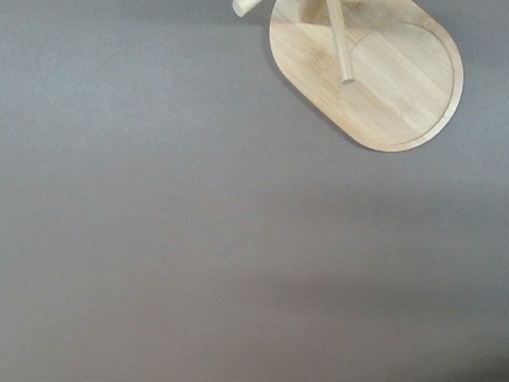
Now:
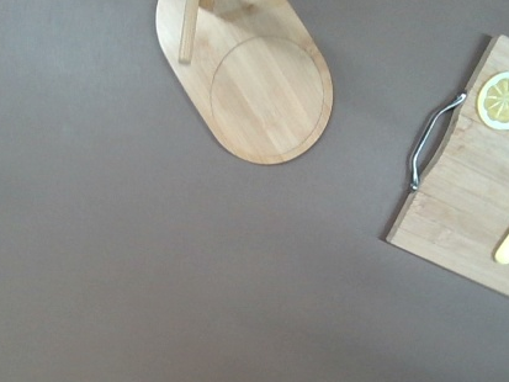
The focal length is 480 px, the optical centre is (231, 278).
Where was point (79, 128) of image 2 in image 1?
[225, 172]
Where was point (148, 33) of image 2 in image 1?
[266, 65]
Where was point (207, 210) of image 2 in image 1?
[361, 210]
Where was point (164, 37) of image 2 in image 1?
[284, 63]
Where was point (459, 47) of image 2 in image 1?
out of view
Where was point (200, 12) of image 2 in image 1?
[310, 28]
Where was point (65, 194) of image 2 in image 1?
[226, 235]
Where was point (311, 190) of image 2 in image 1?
[459, 159]
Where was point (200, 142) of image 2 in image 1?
[339, 148]
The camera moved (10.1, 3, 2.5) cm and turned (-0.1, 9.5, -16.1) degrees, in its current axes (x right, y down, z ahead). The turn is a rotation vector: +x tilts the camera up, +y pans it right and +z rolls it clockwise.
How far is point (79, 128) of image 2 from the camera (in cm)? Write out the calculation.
Match in image 1: (225, 172)
Lens distortion: small
With the camera's turn undone = (225, 172) rotated by (0.1, -9.5, 16.1) degrees = (176, 161)
Parallax in x = 176 - 79 = 97 px
Pixels from centre = 176 - 231 = -55 px
Depth = (focal length × move right - pixels from centre × move ahead) / parallax = (480 × 10.1 - (-55) × 2.5) / 97 = (4848 - (-137.5)) / 97 = 4985.5 / 97 = 51.4 cm
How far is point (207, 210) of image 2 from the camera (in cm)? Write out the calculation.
Match in image 1: (361, 210)
Lens distortion: small
With the camera's turn undone = (361, 210) rotated by (0.1, -9.5, 16.1) degrees = (293, 238)
Parallax in x = 293 - 207 = 86 px
Pixels from centre = 293 - 231 = 62 px
Depth = (focal length × move right - pixels from centre × move ahead) / parallax = (480 × 10.1 - 62 × 2.5) / 86 = (4848 - 155) / 86 = 4693 / 86 = 54.6 cm
